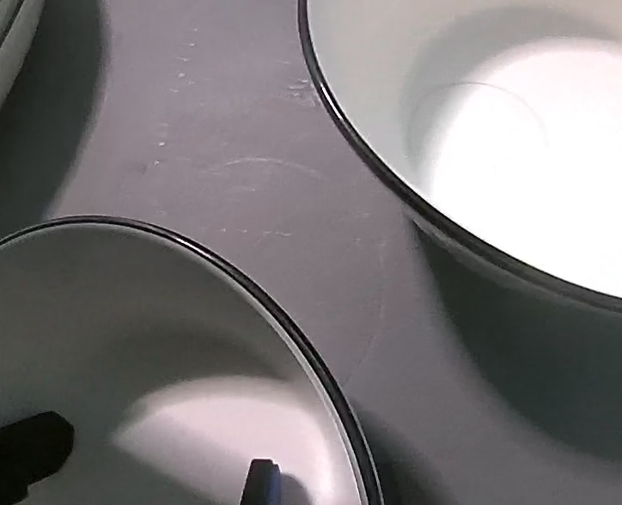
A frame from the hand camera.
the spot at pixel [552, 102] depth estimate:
13 centimeters.
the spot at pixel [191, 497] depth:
13 centimeters.
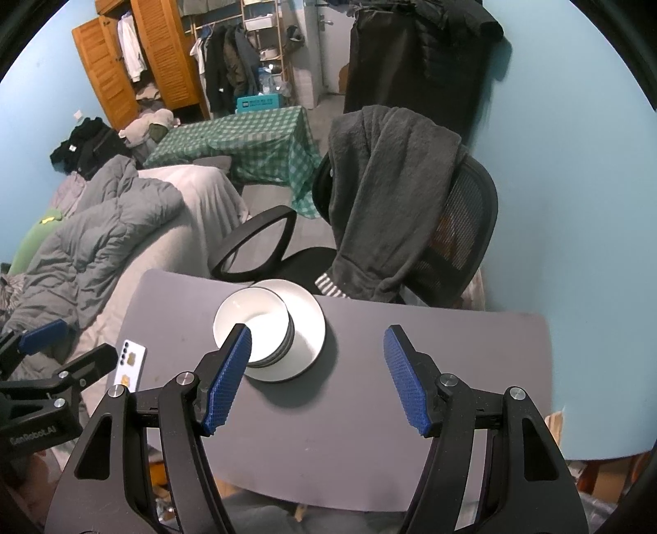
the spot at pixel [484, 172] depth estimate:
34 centimeters.
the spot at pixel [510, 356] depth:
35 centimeters.
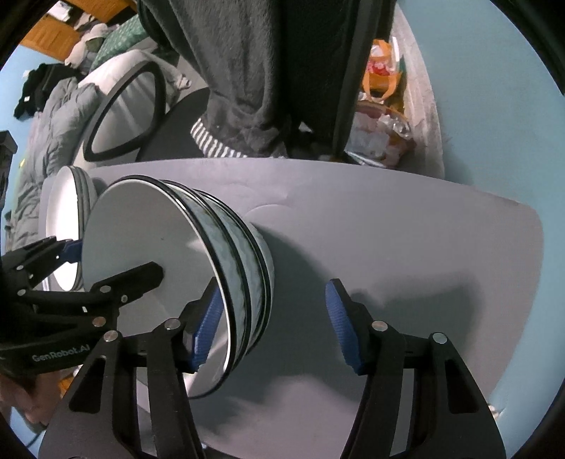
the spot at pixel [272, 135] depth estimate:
34 centimeters.
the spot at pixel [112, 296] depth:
9 centimeters.
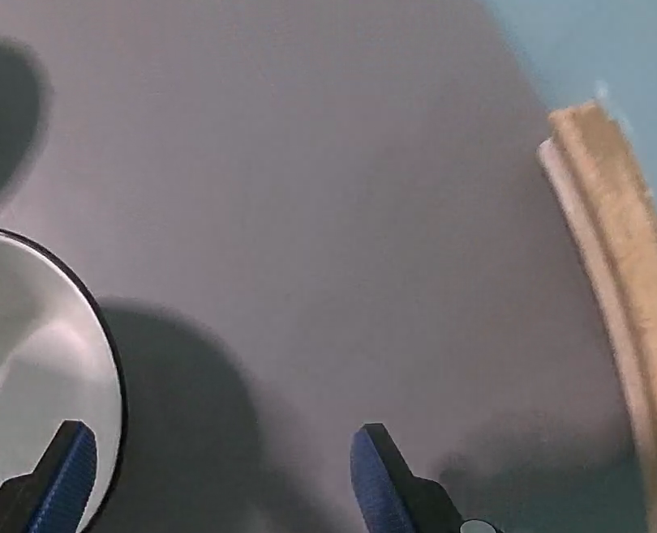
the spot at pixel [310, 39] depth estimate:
22 centimeters.
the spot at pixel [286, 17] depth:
22 centimeters.
